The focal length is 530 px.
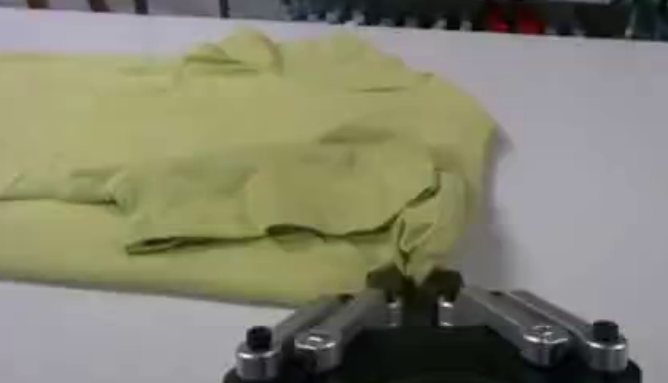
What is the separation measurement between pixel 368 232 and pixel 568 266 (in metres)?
0.096

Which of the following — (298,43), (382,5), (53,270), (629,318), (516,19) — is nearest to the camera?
(629,318)

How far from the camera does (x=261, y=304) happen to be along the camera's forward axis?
0.231 metres

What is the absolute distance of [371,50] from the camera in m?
0.487

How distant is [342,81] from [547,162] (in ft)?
0.615

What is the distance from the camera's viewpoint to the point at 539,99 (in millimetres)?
401

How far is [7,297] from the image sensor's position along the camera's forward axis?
242mm

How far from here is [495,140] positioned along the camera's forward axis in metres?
0.344

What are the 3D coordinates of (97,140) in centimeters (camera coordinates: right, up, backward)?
(-15.2, 3.4, -36.2)

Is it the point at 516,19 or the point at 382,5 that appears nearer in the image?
the point at 516,19

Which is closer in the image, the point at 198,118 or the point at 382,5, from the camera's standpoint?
the point at 198,118

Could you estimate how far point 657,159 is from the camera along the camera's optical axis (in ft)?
1.025

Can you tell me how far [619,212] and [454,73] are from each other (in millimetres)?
224

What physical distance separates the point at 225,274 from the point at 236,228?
30 millimetres

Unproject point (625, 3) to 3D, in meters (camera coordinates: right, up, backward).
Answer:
(0.638, 0.411, -1.064)

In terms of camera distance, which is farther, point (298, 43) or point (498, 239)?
point (298, 43)

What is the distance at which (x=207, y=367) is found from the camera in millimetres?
202

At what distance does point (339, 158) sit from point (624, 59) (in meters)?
0.346

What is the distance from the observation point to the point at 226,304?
23.1cm

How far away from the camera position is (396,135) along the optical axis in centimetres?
33.0

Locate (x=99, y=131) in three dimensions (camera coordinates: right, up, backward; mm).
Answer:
(-156, 41, -375)

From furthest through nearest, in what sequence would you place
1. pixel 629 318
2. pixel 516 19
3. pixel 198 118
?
1. pixel 516 19
2. pixel 198 118
3. pixel 629 318

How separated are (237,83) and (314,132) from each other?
0.121 m
